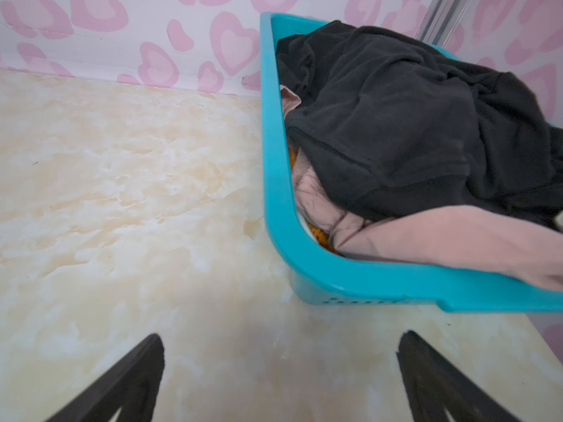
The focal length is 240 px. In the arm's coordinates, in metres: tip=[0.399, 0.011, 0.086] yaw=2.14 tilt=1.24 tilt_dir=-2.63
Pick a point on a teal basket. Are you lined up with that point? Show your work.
Teal basket: at (332, 280)
Spot straight below the gripper: (259, 384)
Offset right in the picture ≈ 0.015 m
Offset up in the picture ≈ 0.011 m
Picture right, in the arm's axes = (cos(yaw), sin(yaw)) = (cos(2.14), sin(2.14)) = (-0.539, 0.842)
Picture up, in the arm's axes = (-sin(yaw), cos(yaw)) = (-0.842, -0.539)
Move = offset right × picture right + offset up × picture up = 0.015 × (-0.539, 0.842) + 0.011 × (-0.842, -0.539) = (-0.017, 0.007) m
Target = tip + move = (0.399, 0.011) + (-0.017, 0.007) = (0.382, 0.018) m
Distance to move = √((-0.017)² + 0.007²) = 0.018 m
Lined up (within 0.02 m)? 0.018 < 0.02, so yes
